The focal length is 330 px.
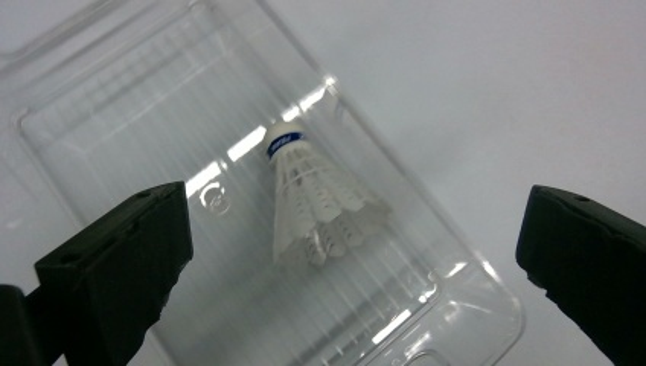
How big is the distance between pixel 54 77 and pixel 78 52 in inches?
0.86

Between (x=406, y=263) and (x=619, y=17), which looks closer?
(x=406, y=263)

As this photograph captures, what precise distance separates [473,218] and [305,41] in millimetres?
157

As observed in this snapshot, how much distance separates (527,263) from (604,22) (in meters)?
0.237

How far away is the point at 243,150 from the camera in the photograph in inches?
8.17

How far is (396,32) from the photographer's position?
0.222 meters

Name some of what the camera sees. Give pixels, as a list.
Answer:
- blue band (287, 141)
- white shuttlecock (316, 203)
- clear plastic tray (115, 145)

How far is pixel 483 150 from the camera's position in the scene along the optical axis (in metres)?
0.210

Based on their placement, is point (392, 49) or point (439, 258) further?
point (392, 49)

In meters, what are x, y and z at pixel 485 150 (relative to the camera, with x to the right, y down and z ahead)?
(0.103, -0.021, 0.210)

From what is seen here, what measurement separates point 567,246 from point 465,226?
13.3 centimetres

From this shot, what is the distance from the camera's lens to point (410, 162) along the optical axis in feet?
0.681

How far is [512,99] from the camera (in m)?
0.216

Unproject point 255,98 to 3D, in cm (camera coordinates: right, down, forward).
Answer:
(-4.4, -5.5, 21.3)

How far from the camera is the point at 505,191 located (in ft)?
0.676

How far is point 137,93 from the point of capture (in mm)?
212

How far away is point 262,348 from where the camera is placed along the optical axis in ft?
0.619
